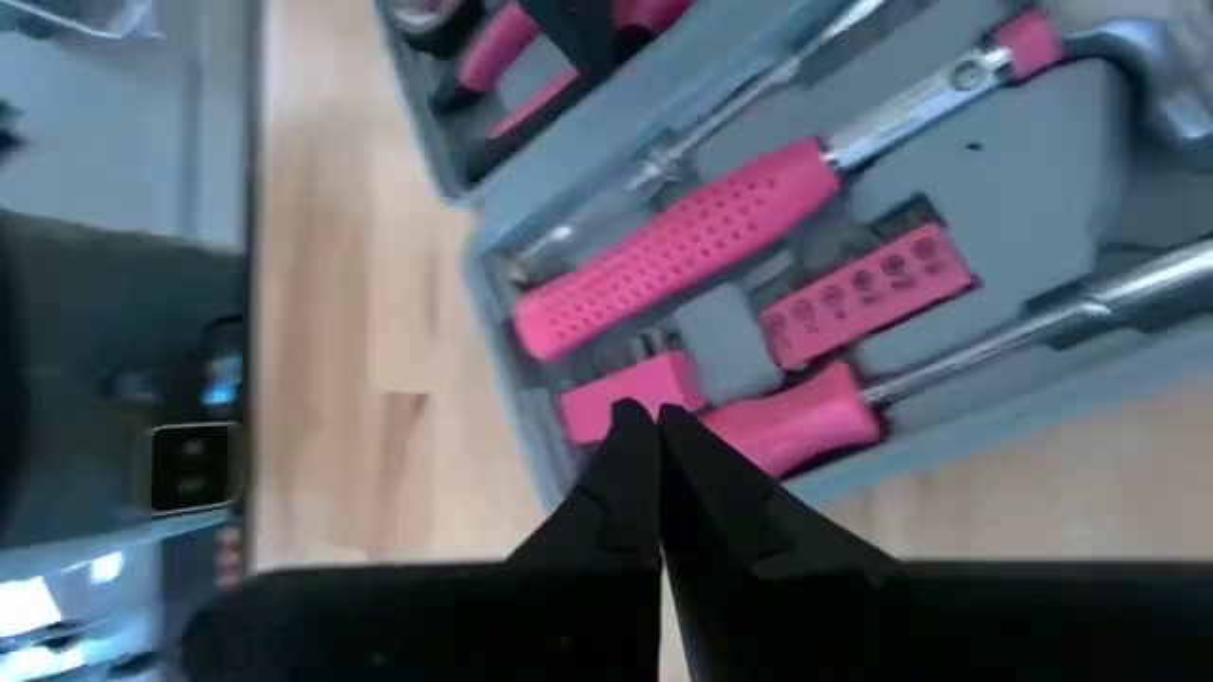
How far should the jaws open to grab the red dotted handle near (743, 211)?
23 millimeters
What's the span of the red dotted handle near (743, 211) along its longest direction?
110 millimeters
